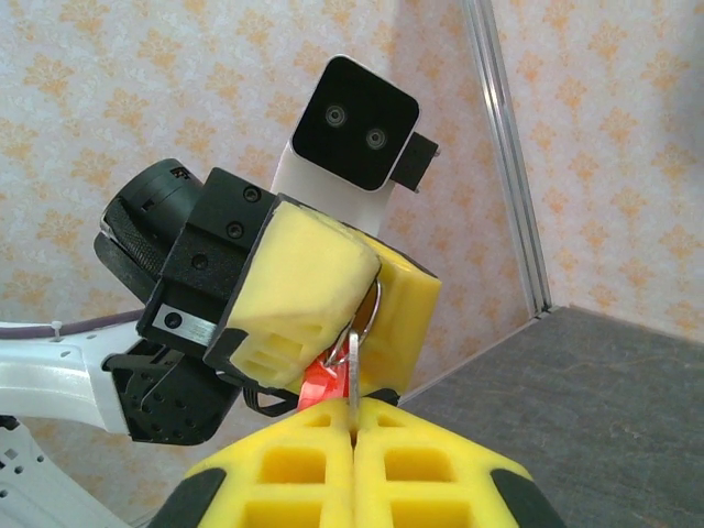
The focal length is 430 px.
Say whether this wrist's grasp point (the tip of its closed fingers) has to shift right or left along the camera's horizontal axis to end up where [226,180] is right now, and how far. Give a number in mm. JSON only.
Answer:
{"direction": "left", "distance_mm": 48}

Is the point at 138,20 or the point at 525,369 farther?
the point at 525,369

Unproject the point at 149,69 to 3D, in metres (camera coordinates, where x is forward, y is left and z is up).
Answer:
(0.599, 0.291, 0.268)

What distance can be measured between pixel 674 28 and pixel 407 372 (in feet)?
2.173

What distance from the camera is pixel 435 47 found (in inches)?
30.10

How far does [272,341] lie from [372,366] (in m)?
0.025

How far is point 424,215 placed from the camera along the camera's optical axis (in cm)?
80.8

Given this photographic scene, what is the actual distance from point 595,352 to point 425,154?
673 mm

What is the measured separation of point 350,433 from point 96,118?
0.658 m

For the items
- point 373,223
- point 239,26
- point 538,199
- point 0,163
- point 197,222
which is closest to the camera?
point 197,222

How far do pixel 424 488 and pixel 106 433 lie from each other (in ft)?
2.445

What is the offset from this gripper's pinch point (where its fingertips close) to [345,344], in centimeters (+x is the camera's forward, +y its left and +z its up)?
(0.3, 0.3, 1.6)

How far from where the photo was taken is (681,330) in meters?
0.682

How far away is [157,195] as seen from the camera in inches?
8.58

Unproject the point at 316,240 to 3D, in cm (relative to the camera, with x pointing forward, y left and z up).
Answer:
(9.9, 0.9, 0.5)

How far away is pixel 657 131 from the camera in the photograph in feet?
1.976

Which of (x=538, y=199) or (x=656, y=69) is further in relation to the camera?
(x=538, y=199)

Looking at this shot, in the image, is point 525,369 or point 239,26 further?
point 525,369

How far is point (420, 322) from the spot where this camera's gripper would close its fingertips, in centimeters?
2.9

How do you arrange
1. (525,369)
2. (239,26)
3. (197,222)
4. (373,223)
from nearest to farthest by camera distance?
(197,222) → (373,223) → (239,26) → (525,369)

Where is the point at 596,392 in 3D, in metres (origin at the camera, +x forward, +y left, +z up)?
(0.629, -0.354, -0.194)

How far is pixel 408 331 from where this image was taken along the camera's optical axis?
10.4 cm

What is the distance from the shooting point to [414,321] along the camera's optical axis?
104mm

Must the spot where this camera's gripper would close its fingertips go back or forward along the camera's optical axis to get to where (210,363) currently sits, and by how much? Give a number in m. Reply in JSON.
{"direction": "forward", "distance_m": 0.035}

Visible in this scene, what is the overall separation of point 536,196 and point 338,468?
879mm

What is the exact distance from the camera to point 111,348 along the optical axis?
0.275 metres

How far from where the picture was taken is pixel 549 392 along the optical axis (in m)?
0.659
